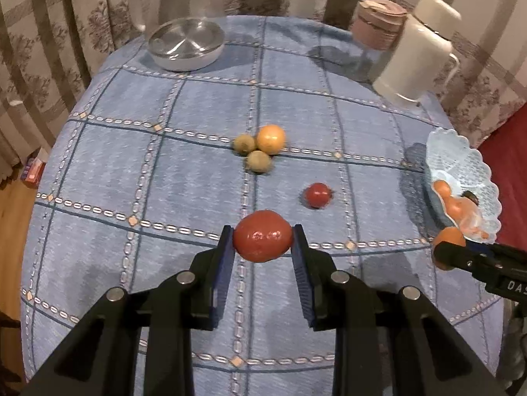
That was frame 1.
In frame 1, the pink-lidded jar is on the right.
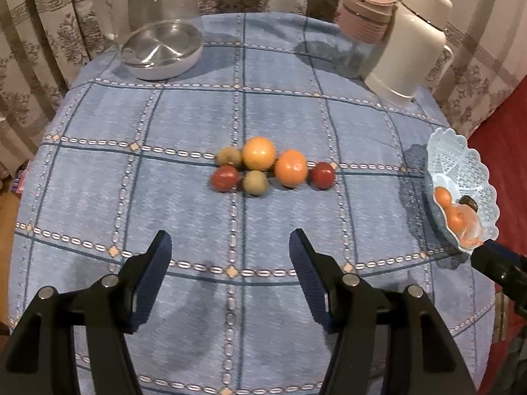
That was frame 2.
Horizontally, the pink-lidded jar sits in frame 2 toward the right.
